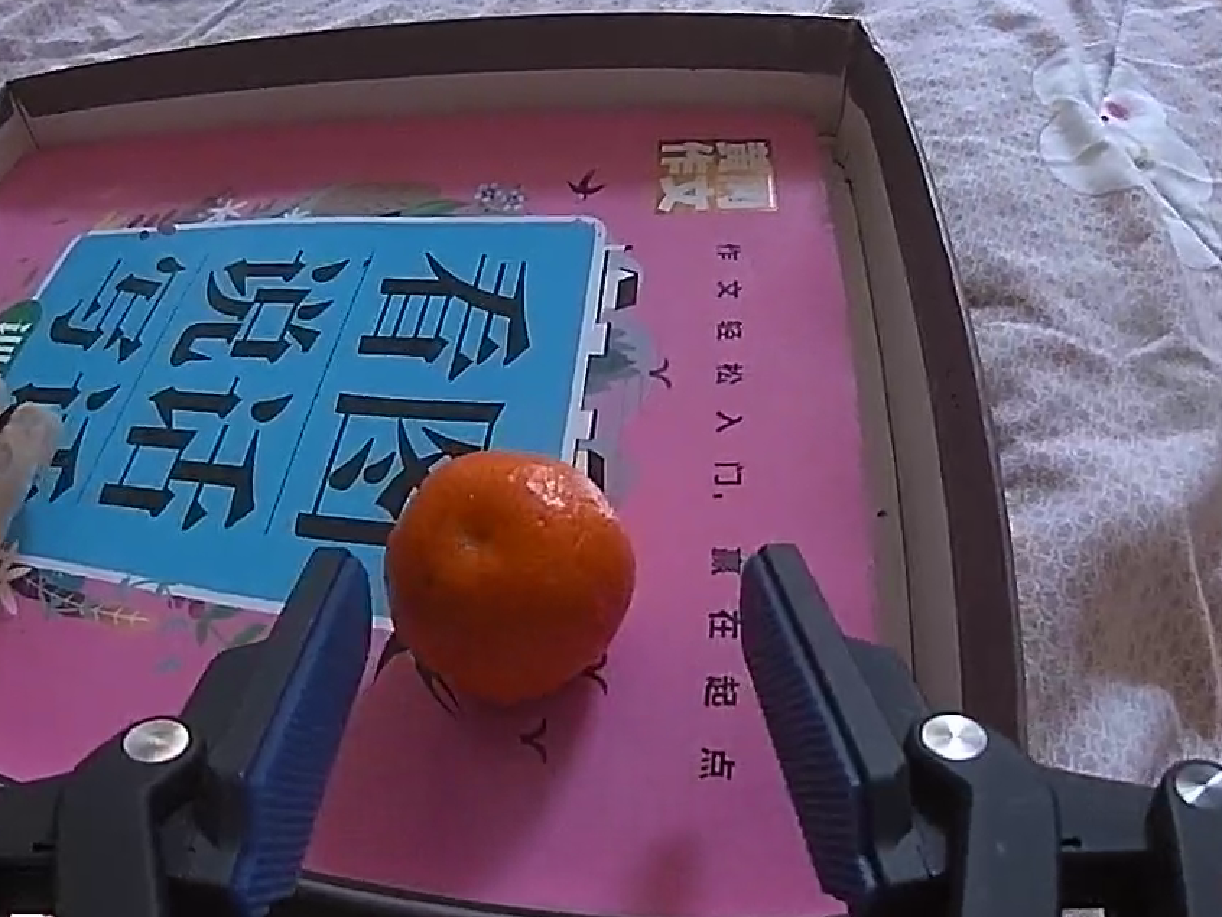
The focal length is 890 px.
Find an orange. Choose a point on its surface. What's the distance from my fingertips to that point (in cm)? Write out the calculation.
Where the fingertips would meet: pixel (569, 585), depth: about 12.9 cm
Orange: pixel (510, 563), depth: about 12.7 cm
Forward = object depth - fingertip depth = 12.7 - 12.9 = -0.2 cm
Right of the fingertips: about -0.9 cm
Down from the fingertips: about -0.4 cm
Total distance = sqrt(forward^2 + right^2 + down^2) = sqrt((-0.2)^2 + (-0.9)^2 + (-0.4)^2) = 1.0 cm
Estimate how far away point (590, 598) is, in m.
0.129
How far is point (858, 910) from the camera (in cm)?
6.4
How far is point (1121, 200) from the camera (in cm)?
21.1
